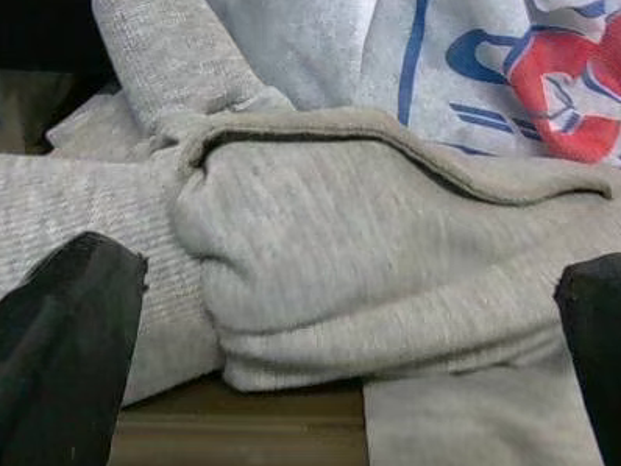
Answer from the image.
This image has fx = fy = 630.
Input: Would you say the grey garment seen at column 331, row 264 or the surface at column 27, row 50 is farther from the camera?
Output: the surface at column 27, row 50
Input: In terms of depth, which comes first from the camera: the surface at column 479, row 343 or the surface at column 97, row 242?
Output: the surface at column 97, row 242
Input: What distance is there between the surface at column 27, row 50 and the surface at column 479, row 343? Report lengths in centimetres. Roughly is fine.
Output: 19cm
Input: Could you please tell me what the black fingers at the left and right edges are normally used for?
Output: Gripping and picking things up
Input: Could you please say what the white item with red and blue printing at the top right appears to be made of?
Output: Thin, flexible sheet material
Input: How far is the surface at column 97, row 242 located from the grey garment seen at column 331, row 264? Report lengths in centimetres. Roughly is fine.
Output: 7cm
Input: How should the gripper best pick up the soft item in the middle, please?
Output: Pinch a fold and lift gently
